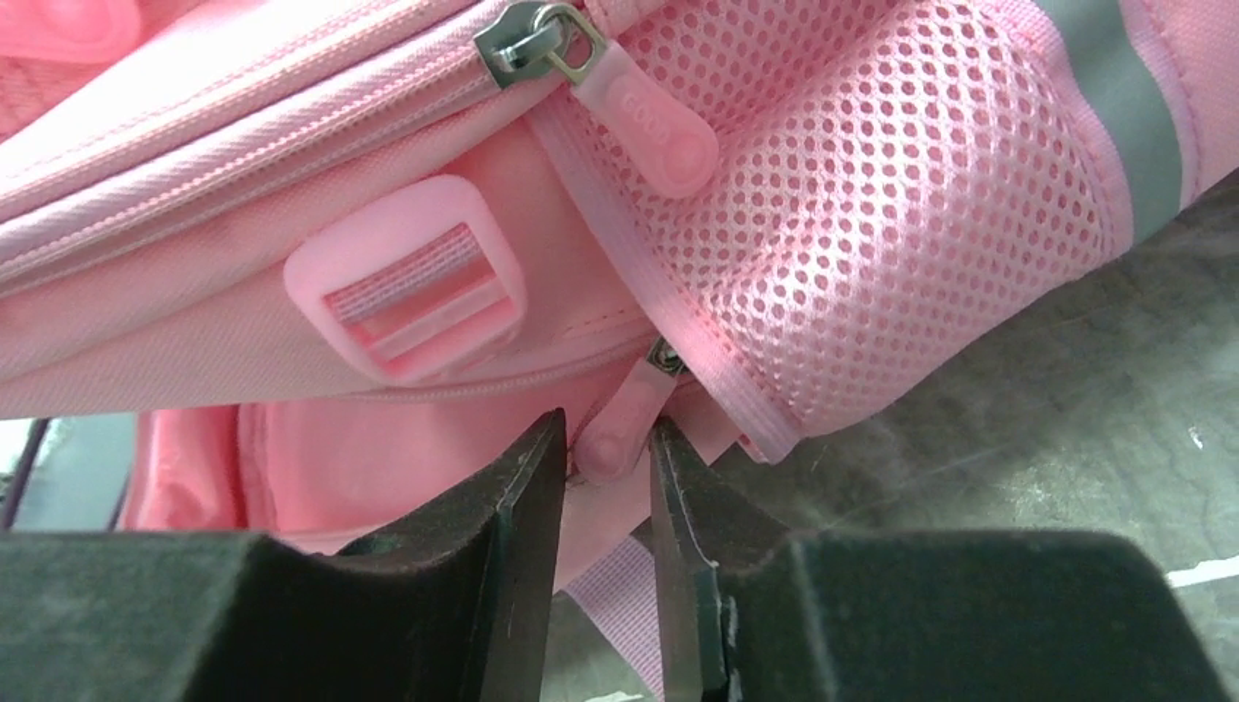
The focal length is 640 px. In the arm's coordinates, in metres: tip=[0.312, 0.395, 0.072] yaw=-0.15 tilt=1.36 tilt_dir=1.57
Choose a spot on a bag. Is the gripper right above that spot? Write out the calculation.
Bag: pixel (358, 237)
Going straight down, the gripper lands at: (606, 427)
Error right in the picture ≈ 0.002 m
Error up in the picture ≈ 0.012 m
Picture right, in the arm's axes = (cos(yaw), sin(yaw)) = (cos(-0.15), sin(-0.15)) = (0.989, -0.149)
Picture up, in the arm's axes = (-sin(yaw), cos(yaw)) = (0.149, 0.989)
Move = error right · picture right + error up · picture up = 0.002 · (0.989, -0.149) + 0.012 · (0.149, 0.989) = (0.004, 0.012) m
Goal = tip + move = (0.312, 0.395) + (0.004, 0.012) = (0.316, 0.407) m
Length of the move = √(0.004² + 0.012²) = 0.013 m
Lined up (within 0.02 m)? 0.013 < 0.02, so yes
